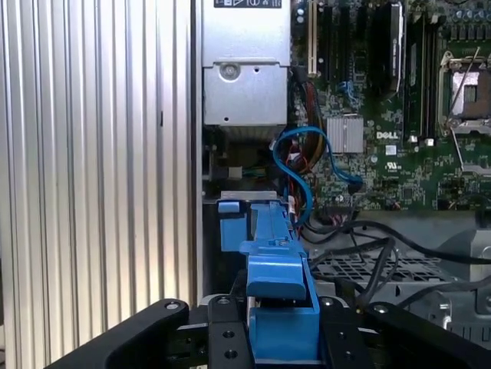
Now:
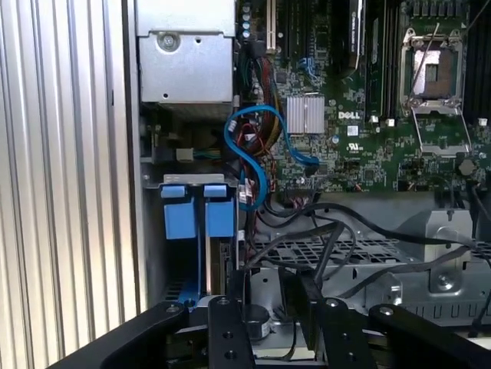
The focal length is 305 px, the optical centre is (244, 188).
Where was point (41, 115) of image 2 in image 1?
[98, 135]
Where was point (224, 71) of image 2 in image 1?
[280, 96]
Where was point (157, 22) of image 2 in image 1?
[221, 54]
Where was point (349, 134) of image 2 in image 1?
[387, 153]
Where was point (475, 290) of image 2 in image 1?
out of view
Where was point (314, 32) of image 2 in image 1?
[353, 57]
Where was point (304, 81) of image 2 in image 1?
[343, 103]
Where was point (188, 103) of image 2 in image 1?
[245, 126]
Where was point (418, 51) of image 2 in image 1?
[456, 73]
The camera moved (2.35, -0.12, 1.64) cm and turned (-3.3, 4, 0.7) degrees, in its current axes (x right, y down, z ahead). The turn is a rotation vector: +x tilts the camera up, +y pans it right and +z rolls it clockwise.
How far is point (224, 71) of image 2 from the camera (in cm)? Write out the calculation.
Same point in image 1: (280, 96)
Lens distortion: small
Without the rotation = (280, 96) rotated by (3.3, -4, -0.7) degrees = (258, 77)
Shift in x = 258 − 224 = 34 px
Pixels from centre = 258 − 244 = 14 px
Depth = (focal length × move right − pixels from centre × move ahead) ÷ shift = (305 × 2.35 − 14 × 1.64) ÷ 34 = (716.75 − 22.96) ÷ 34 = 693.79 ÷ 34 = 20.4 cm
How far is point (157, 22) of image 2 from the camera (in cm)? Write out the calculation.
Same point in image 1: (221, 54)
Lens distortion: small
Without the rotation = (221, 54) rotated by (3.3, -4, -0.7) degrees = (197, 32)
Shift in x = 197 − 157 = 40 px
Pixels from centre = 197 − 244 = -47 px
Depth = (focal length × move right − pixels from centre × move ahead) ÷ shift = (305 × 2.35 − (-47) × 1.64) ÷ 40 = (716.75 − (-77.08)) ÷ 40 = 793.83 ÷ 40 = 19.8 cm
